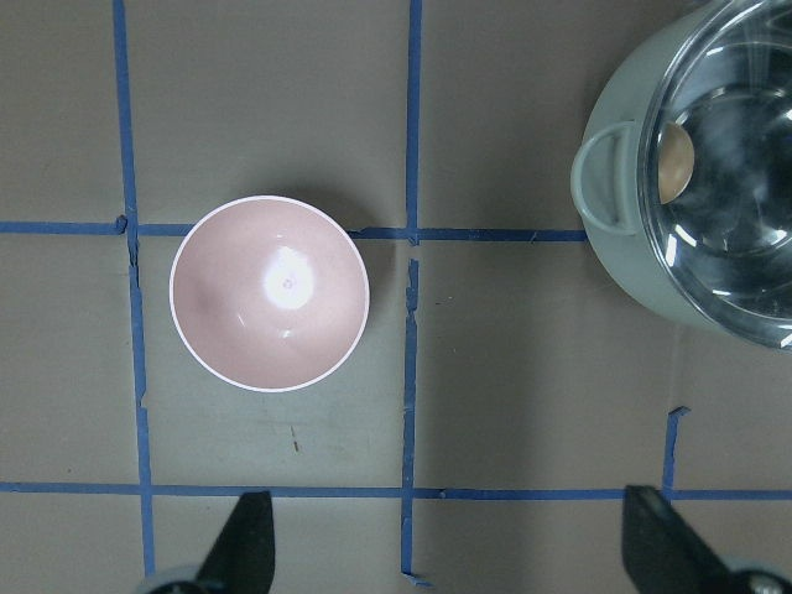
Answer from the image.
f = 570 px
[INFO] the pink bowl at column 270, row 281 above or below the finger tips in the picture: Above
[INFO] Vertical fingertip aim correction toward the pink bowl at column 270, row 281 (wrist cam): Up
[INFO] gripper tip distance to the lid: 16 in
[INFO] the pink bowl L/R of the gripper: Left
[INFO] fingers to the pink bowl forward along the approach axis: 13 in
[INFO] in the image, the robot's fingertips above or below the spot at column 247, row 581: Above
